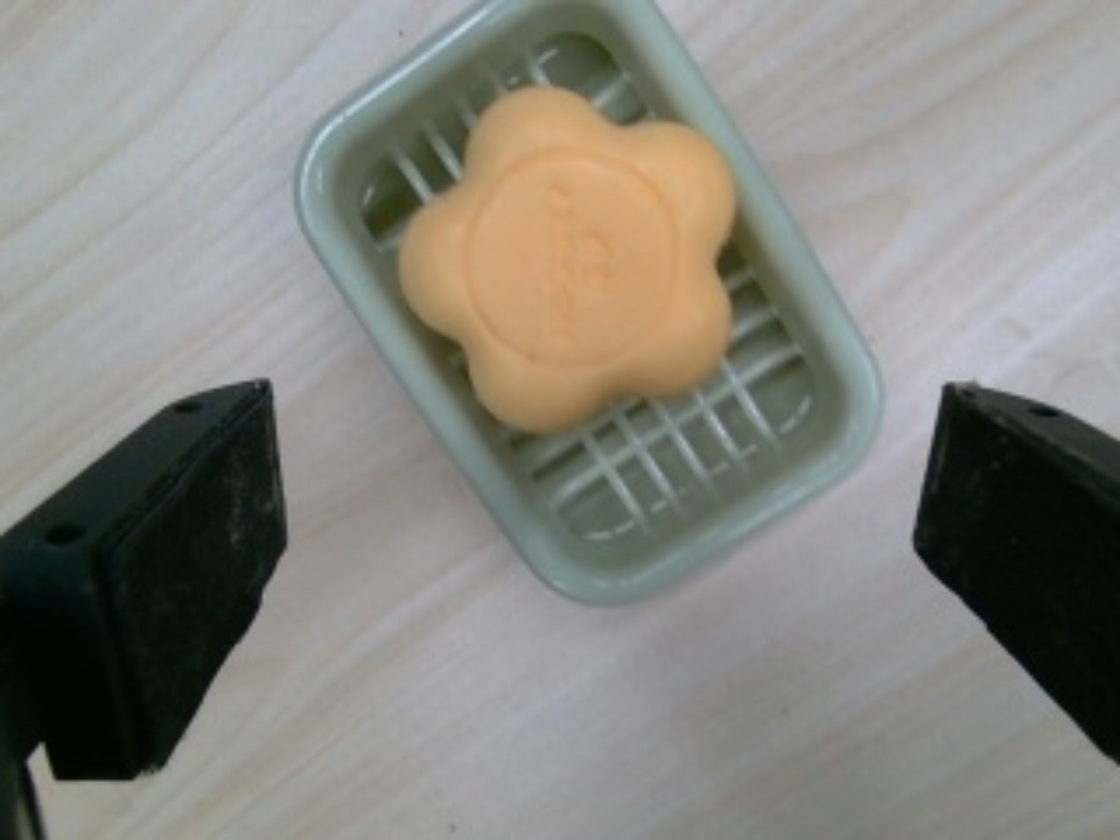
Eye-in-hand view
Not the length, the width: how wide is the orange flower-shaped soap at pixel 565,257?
approximately 5.9 cm
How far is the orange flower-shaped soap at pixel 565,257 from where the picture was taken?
approximately 13.5 cm
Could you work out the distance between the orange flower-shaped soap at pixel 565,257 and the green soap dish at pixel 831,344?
approximately 6.0 cm
